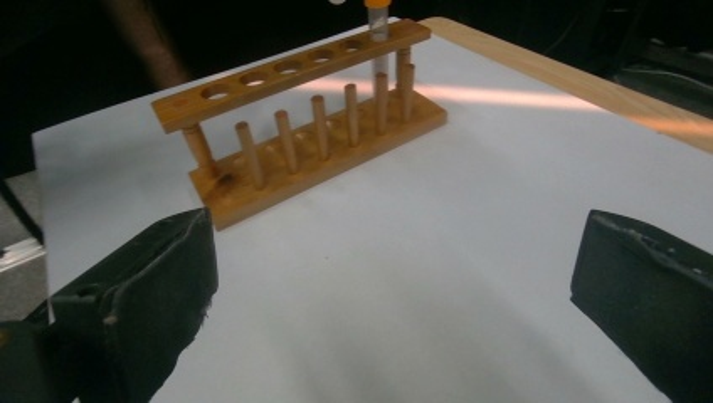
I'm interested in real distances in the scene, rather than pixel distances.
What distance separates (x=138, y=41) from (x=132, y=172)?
34.32 inches

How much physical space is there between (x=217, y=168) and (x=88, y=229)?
0.376ft

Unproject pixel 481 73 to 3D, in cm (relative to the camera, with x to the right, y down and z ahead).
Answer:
(15.1, -15.4, 43.7)

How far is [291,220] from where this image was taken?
0.29 meters

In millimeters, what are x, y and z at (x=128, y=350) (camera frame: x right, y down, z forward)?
(-36, 24, 58)

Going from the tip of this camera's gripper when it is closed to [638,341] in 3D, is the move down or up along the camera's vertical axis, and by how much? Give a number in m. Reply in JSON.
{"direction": "down", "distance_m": 0.021}

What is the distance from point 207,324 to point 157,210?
126mm

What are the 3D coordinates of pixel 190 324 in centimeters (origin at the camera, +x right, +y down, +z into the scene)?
(-3.4, 2.6, 7.6)

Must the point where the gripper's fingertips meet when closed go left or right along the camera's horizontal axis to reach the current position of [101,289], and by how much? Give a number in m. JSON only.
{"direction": "left", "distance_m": 0.048}

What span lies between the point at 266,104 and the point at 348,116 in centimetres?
14.8

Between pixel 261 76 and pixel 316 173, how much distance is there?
0.09 metres

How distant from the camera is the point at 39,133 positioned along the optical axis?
0.40 meters

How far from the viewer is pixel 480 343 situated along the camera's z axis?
21.4cm

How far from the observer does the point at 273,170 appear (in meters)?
0.31

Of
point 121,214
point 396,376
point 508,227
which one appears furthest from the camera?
point 121,214

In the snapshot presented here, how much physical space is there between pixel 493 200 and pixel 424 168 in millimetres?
65

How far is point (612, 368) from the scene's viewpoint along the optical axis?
0.20 metres

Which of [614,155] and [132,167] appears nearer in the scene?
[614,155]

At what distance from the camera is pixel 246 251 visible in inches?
10.70

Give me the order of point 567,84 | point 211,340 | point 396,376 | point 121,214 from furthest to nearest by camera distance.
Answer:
point 567,84 > point 121,214 > point 211,340 > point 396,376

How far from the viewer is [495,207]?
28.7 cm

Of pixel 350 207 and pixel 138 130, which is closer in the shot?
pixel 350 207

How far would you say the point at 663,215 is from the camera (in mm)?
272

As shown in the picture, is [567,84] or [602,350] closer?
[602,350]

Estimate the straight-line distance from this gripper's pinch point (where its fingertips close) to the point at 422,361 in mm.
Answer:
133

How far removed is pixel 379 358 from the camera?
21.2cm

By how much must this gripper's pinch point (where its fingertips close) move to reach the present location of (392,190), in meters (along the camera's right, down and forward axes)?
(0.022, -0.015, 0.196)
